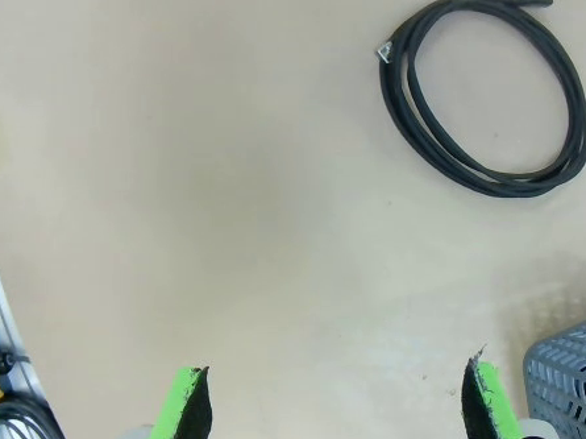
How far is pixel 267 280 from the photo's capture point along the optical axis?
325 mm

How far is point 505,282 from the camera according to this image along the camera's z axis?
32.9 centimetres

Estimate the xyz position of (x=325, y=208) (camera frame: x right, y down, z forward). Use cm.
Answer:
(2.2, -0.7, 32.7)

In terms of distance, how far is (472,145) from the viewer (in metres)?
0.331

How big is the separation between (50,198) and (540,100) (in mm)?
382

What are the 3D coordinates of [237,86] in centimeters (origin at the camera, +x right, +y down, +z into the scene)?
(-4.0, -9.4, 32.9)

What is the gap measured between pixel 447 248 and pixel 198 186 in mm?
181

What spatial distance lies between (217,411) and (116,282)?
0.382 feet

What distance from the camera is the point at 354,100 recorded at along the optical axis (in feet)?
1.083

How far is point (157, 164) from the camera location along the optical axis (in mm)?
326

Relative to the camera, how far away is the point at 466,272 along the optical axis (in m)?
0.329

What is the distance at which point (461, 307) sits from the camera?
0.328 m

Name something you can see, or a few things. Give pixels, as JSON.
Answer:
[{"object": "loose ring", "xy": [485, 94]}]

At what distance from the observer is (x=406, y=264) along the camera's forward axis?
0.328m

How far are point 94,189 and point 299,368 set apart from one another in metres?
0.194
